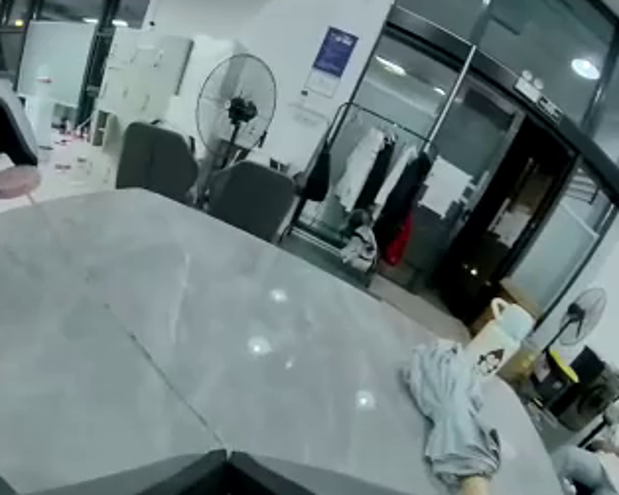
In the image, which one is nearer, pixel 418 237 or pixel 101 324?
pixel 101 324

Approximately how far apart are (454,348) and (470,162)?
10.736 ft

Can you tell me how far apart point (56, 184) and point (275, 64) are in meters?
2.553

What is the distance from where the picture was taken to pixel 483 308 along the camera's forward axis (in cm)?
334.7

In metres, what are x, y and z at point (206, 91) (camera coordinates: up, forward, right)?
(1.489, 2.586, -0.886)

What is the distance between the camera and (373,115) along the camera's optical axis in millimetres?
3013

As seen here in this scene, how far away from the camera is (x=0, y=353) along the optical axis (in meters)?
0.167

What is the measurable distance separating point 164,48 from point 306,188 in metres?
1.925

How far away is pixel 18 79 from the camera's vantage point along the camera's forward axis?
294.8cm

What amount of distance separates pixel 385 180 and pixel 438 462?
2635 millimetres

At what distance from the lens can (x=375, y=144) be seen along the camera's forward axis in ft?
8.959

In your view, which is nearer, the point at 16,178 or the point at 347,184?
the point at 16,178

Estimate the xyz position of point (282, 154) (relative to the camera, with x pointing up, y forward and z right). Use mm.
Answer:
(928, 2997, -243)

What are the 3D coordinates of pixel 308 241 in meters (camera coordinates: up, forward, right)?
(0.071, 3.523, -0.009)

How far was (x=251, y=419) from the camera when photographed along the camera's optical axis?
0.263 meters

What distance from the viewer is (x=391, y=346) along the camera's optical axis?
1.824 ft

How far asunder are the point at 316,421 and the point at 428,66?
3.534 m

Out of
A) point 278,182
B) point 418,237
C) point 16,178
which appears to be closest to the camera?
point 16,178

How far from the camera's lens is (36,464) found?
0.116m

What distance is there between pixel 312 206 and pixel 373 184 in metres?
0.983

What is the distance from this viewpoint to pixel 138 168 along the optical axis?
1306mm

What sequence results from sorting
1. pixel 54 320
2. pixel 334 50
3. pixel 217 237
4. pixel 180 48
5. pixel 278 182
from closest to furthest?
pixel 54 320
pixel 217 237
pixel 278 182
pixel 180 48
pixel 334 50

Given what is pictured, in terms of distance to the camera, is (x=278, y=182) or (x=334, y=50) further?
(x=334, y=50)
